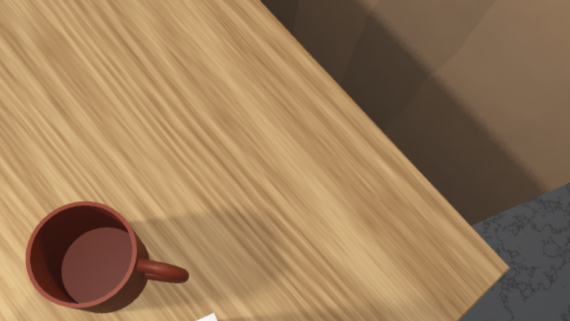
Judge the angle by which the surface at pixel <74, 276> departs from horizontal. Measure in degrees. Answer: approximately 0 deg
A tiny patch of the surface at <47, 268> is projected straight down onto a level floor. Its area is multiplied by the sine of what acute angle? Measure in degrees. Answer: approximately 0 deg
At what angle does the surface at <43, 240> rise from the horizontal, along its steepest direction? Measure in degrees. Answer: approximately 90 deg
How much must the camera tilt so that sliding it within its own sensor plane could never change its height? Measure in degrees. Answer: approximately 21 deg
